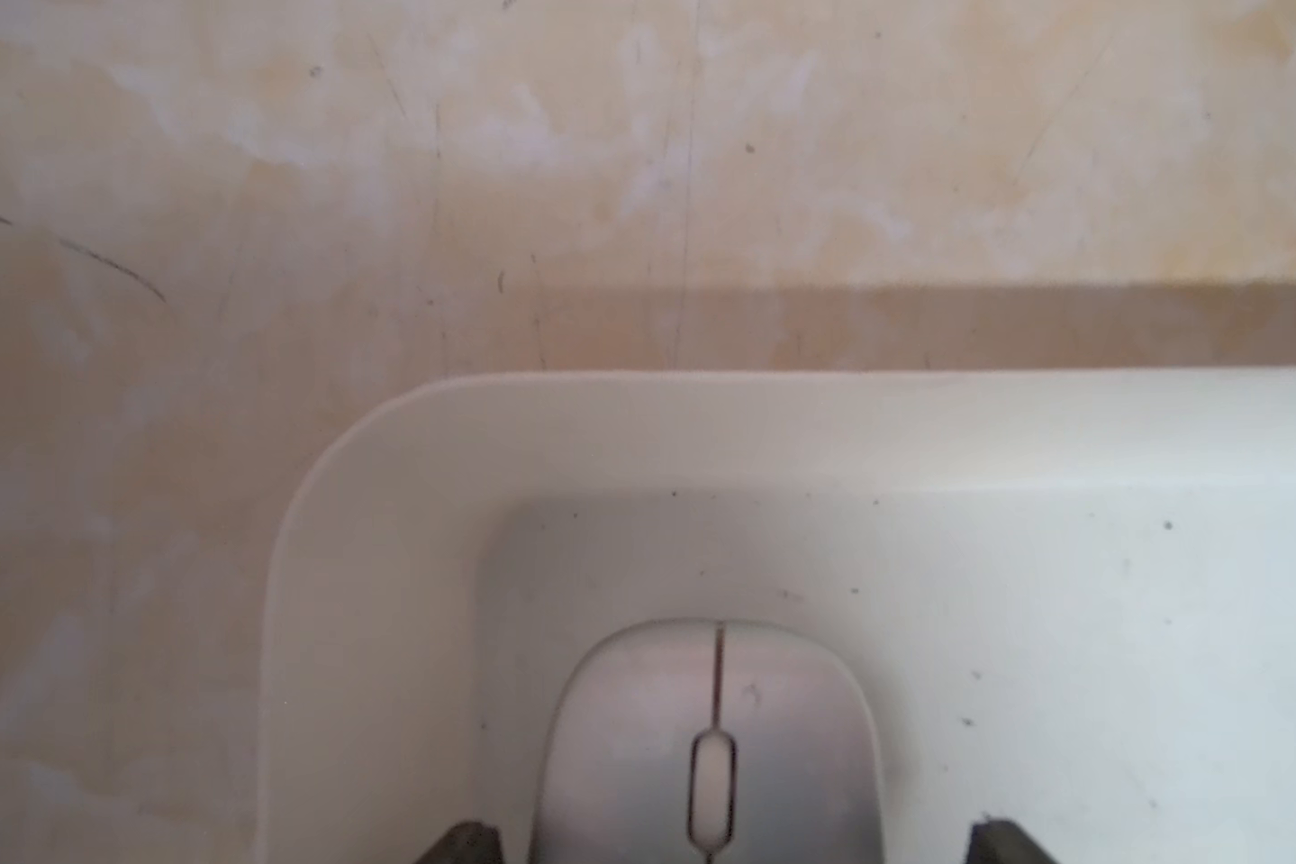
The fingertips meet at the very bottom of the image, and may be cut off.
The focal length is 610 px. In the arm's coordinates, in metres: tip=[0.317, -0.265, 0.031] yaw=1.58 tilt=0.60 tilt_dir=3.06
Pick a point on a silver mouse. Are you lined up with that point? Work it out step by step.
Silver mouse: at (697, 695)
Spot straight below the gripper: (725, 858)
Gap right in the image ≈ -0.004 m
Gap up in the image ≈ 0.023 m
Image right, in the arm's axes = (cos(yaw), sin(yaw)) = (cos(1.58), sin(1.58)) = (-0.009, 1.000)
Image up, in the arm's axes = (-sin(yaw), cos(yaw)) = (-1.000, -0.009)
Move = gap right · image right + gap up · image up = -0.004 · (-0.009, 1.000) + 0.023 · (-1.000, -0.009) = (-0.023, -0.004) m
Target = tip + move = (0.317, -0.265) + (-0.023, -0.004) = (0.294, -0.269) m
Length of the move = √((-0.023)² + (-0.004)²) = 0.023 m
Lined up (within 0.02 m)? 0.023 ≥ 0.02, so no
